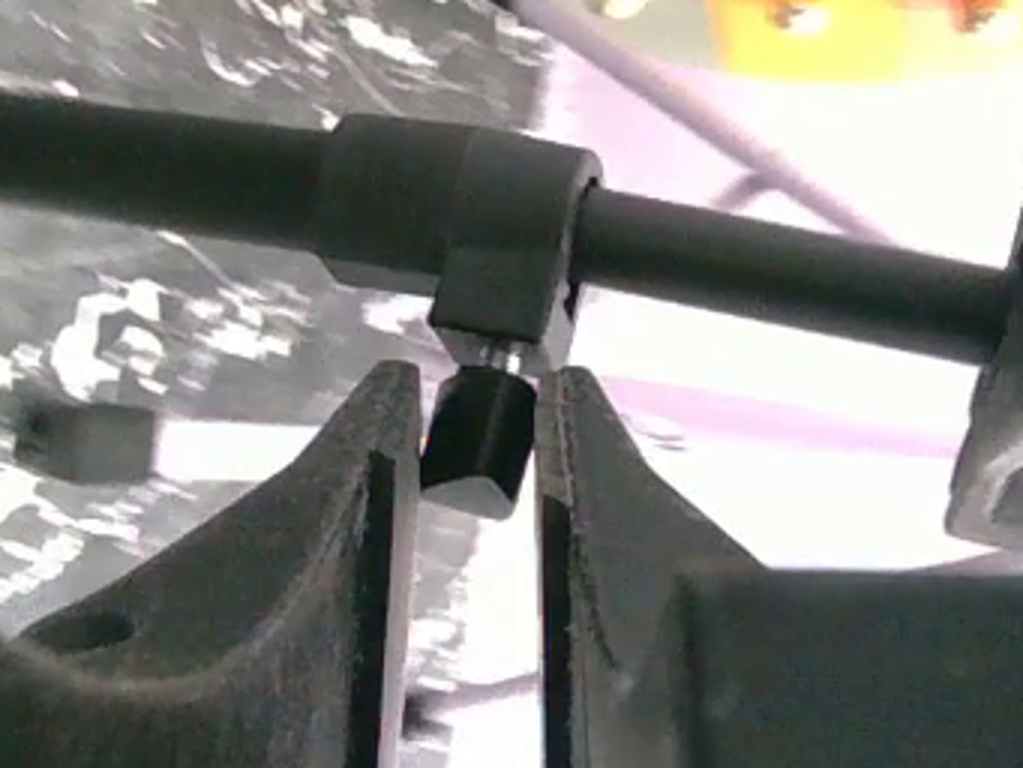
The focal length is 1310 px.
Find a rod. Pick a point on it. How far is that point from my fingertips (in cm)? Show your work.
Where the fingertips would meet: at (473, 387), depth: about 14.9 cm
Rod: at (139, 166), depth: about 17.1 cm
Ahead = object depth - fingertip depth = 17.1 - 14.9 = 2.2 cm
Right of the fingertips: about -4.5 cm
Down from the fingertips: about -2.6 cm
Total distance = sqrt(ahead^2 + right^2 + down^2) = sqrt(2.2^2 + (-4.5)^2 + (-2.6)^2) = 5.6 cm
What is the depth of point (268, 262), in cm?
40.2
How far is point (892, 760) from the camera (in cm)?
3.1
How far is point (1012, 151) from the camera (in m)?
0.661
